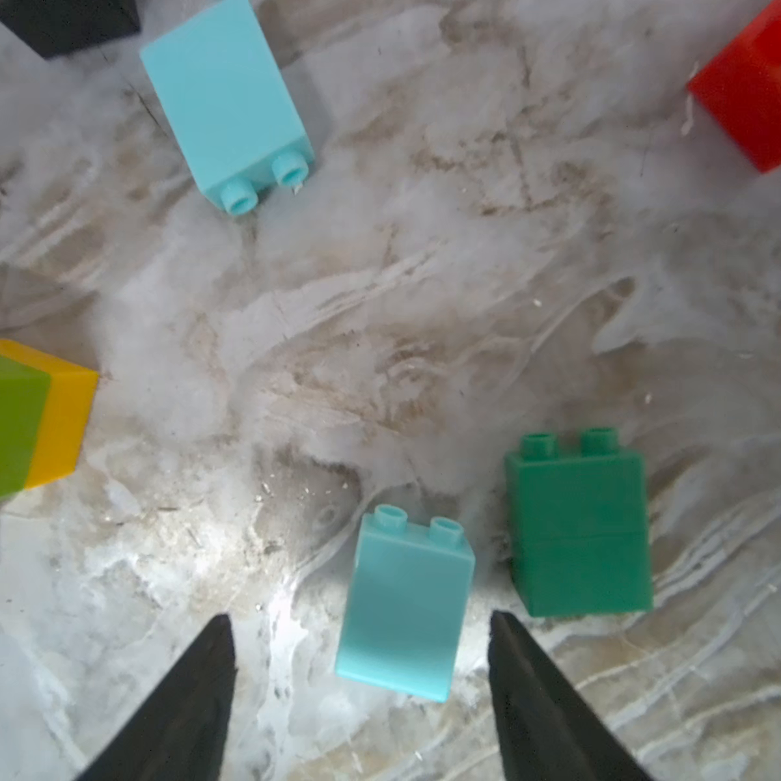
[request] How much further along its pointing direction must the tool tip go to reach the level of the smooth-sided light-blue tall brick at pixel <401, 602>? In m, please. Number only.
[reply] 0.018
